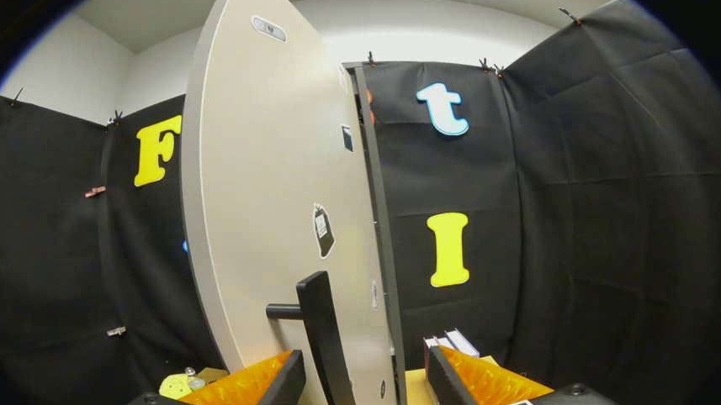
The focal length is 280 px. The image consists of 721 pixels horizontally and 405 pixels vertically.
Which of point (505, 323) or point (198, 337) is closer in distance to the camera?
point (198, 337)

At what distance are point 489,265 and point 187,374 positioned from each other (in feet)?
3.640

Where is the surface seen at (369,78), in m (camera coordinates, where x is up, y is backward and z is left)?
(0.574, -1.002, -0.035)

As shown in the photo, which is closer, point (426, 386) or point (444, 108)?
point (426, 386)

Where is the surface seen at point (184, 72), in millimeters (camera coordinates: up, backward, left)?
(752, -976, 828)

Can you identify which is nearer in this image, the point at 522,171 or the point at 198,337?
the point at 198,337

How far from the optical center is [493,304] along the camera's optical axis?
94.6 centimetres

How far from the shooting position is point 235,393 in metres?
0.078

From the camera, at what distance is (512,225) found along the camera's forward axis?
97.0cm

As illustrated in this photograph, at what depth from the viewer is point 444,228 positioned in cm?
96.3

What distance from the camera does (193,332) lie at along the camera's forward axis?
783 mm

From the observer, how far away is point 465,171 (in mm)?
981

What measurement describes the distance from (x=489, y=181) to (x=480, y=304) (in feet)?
1.836

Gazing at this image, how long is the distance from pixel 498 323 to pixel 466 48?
1445 millimetres

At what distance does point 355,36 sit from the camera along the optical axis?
104.2 centimetres

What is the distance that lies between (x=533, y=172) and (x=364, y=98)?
2.621 feet

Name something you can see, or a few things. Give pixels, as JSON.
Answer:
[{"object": "black bar handle", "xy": [326, 352]}, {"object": "shoe cabinet door", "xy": [273, 199]}, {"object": "small black-and-white sticker", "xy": [322, 231]}]

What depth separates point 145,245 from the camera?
823 mm
